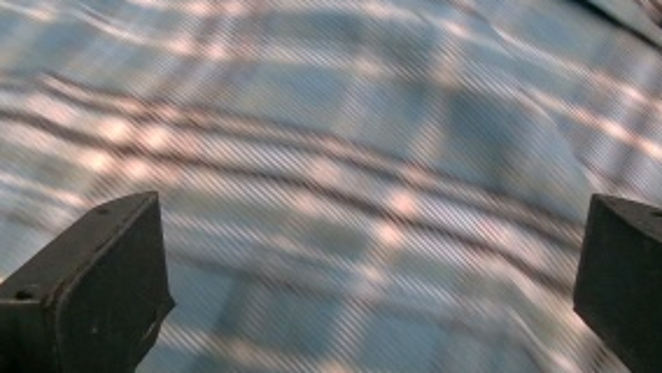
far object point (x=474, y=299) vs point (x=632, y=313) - point (x=474, y=299)
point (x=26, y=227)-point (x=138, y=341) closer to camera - point (x=138, y=341)
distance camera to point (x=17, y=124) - 0.14 m
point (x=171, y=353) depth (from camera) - 0.11 m
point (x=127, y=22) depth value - 0.16 m
